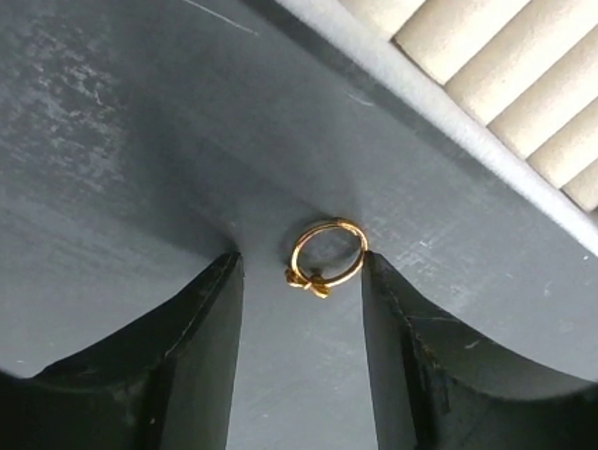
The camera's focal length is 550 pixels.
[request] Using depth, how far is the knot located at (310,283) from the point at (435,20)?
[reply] 8.3 cm.
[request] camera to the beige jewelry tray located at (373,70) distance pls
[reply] 8.7 cm.
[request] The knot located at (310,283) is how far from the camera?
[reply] 15.7 cm.
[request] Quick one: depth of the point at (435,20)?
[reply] 9.8 cm.
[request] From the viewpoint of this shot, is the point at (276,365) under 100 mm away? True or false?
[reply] False.
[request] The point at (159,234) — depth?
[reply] 14.1 cm.
